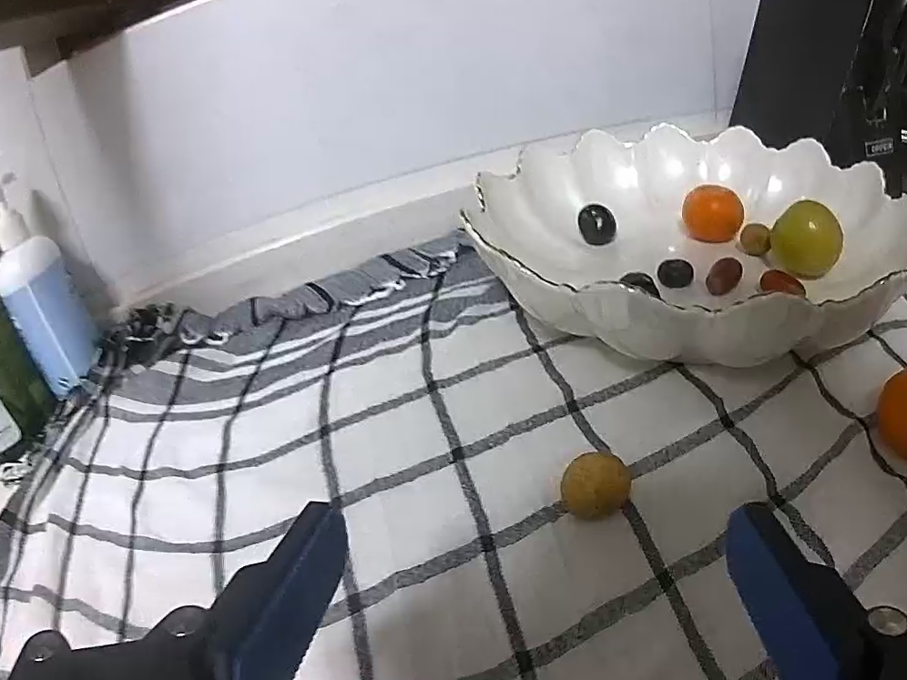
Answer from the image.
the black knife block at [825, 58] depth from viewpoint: 0.34m
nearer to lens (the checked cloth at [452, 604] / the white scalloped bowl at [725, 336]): the checked cloth
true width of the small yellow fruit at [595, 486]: 0.03m
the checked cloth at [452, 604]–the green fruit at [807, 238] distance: 0.28m
